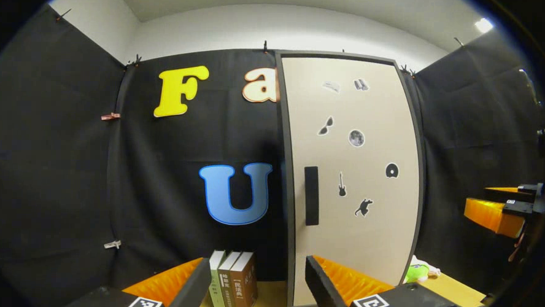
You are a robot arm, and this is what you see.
- the surface at column 151, row 68 z-depth: 88.1 centimetres
- direct distance the surface at column 364, row 81–the surface at column 193, row 215: 89.6 centimetres
- range to the surface at column 361, row 100: 45.8 centimetres
- range to the surface at column 380, row 117: 45.0 centimetres
- farther from camera (the surface at column 229, row 247 vs the surface at column 364, row 81): The surface at column 229, row 247
- 3D dist the surface at column 229, row 247 to the surface at column 361, row 100: 86.9 centimetres
- the surface at column 193, row 215 camera distance: 80.9 centimetres
